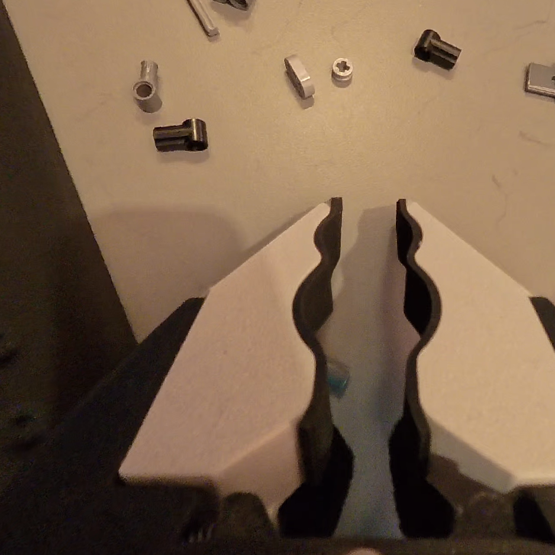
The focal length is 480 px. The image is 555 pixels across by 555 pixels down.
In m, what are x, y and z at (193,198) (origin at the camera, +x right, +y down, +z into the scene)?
(-0.024, -0.027, 0.161)

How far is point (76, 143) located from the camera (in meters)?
0.167

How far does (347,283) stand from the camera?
0.152 meters

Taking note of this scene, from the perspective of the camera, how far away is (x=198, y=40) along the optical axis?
172mm

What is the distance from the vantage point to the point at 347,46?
0.553 feet

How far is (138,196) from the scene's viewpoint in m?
0.162

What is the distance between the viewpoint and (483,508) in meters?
0.057

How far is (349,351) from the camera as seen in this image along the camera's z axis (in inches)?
5.81

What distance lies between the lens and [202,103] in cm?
16.8

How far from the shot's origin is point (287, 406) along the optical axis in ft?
0.243
